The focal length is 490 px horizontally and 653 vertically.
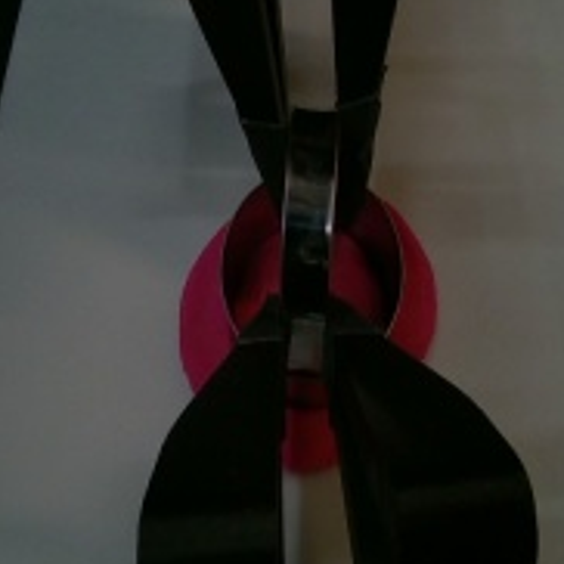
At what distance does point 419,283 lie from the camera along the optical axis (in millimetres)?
151

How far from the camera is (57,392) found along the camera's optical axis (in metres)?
0.163

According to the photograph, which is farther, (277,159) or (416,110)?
(416,110)

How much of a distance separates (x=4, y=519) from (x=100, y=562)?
0.108 ft

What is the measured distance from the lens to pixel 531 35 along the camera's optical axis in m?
0.188

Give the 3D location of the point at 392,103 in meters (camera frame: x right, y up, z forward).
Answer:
(0.042, 0.051, 0.184)

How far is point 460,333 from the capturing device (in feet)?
0.531

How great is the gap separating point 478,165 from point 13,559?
0.608 ft

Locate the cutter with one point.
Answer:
[364, 255]

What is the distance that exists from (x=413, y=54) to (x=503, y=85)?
0.116 feet

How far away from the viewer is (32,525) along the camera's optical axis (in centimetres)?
15.3

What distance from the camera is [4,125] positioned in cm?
18.6

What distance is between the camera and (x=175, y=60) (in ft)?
0.634

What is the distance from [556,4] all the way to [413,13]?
0.190ft

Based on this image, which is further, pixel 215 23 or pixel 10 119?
pixel 10 119

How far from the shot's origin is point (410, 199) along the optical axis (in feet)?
0.570

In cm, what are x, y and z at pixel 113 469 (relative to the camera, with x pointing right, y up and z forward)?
(-5.4, -4.5, 15.6)
